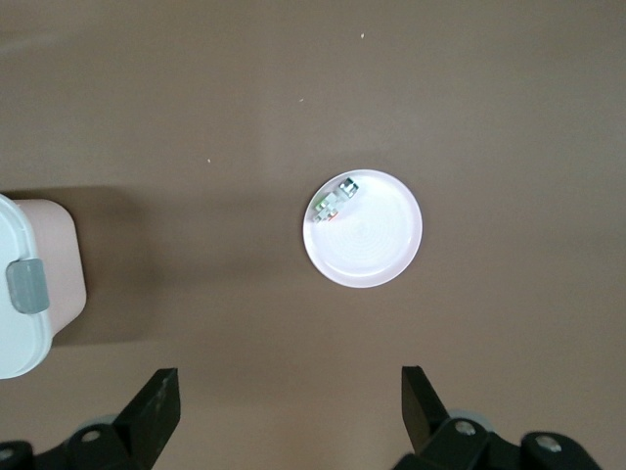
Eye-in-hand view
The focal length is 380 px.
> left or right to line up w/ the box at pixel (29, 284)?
left
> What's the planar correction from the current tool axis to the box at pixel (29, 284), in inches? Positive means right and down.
[-12.8, 1.2]
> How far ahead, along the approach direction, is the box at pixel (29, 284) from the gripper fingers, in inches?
11.2
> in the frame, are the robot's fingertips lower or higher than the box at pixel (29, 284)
lower
